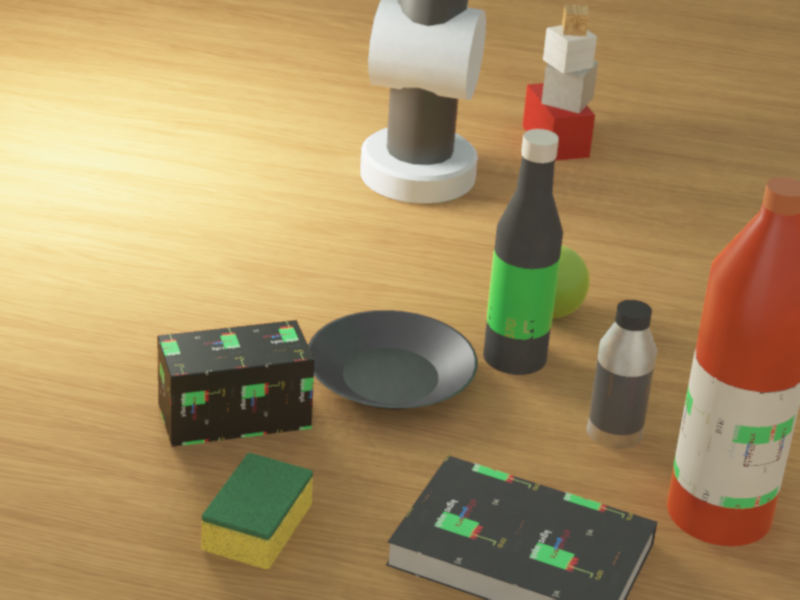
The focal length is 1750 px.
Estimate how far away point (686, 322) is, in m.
1.705
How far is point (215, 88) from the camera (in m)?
2.072
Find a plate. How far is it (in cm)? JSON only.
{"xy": [392, 359], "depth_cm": 161.4}
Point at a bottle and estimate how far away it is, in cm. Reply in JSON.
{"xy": [743, 381], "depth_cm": 133.9}
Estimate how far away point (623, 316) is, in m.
1.468
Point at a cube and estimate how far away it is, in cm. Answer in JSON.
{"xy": [575, 20], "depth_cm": 191.3}
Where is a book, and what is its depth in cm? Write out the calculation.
Position in the image: (518, 539)
Edges: (410, 509), (635, 580)
Size in the image = √((635 − 410)² + (580 − 509)²) = 236 px
Physical size ≈ 18.6 cm
Distance = focal length × physical size / size in the image = 1750 × 18.6 / 236 = 137.9 cm
